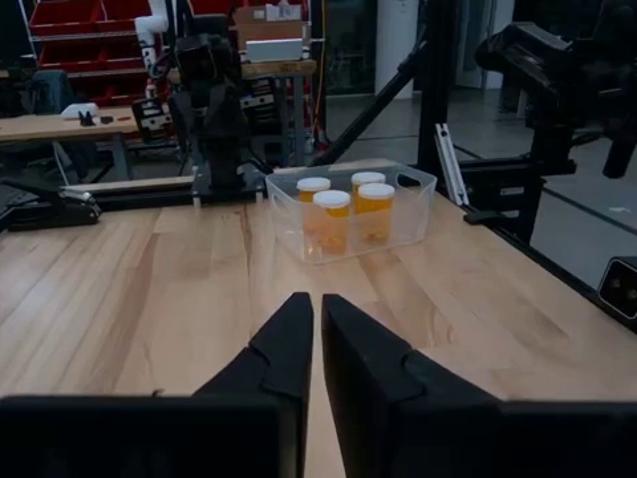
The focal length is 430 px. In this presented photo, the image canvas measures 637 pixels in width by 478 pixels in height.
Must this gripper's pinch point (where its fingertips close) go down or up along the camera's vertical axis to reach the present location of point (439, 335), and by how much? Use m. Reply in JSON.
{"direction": "down", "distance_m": 0.066}

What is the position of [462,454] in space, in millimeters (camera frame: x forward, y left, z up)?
(43, -14, -21)

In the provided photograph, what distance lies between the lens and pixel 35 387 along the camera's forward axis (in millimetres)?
320

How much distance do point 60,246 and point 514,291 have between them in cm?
58.4

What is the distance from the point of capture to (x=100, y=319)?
0.418m

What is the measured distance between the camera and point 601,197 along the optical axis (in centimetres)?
309.3

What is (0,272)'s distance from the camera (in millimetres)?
511

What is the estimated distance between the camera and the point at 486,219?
24.40 inches

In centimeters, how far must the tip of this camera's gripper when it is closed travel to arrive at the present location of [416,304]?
34.4

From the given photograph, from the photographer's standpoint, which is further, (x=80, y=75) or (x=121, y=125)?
(x=80, y=75)

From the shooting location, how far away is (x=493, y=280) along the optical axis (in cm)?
48.3

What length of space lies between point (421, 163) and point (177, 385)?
55.4 cm

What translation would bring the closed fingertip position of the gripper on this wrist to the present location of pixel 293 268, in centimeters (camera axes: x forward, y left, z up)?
(40.0, 3.1, -1.5)

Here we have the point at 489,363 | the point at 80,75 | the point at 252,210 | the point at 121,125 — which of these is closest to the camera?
the point at 489,363

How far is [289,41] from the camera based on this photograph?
201.4 centimetres

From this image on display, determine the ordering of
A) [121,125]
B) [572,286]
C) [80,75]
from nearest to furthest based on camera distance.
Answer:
[572,286], [121,125], [80,75]

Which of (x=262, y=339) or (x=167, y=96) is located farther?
(x=167, y=96)

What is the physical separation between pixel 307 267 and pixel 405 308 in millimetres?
132

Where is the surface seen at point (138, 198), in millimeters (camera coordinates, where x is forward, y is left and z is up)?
(716, 310, 70)

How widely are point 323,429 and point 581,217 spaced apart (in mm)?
2957

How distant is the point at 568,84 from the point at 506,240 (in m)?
0.272

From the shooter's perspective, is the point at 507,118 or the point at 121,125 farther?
the point at 507,118

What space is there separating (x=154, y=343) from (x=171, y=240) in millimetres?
236

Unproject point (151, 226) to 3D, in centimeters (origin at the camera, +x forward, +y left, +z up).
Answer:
(63.9, 25.6, 1.9)

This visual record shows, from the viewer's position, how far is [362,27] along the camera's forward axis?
483.5cm

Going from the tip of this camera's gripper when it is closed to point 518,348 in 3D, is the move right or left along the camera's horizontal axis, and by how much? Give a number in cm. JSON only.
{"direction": "right", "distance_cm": 16.8}

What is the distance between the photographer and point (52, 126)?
2.145 metres
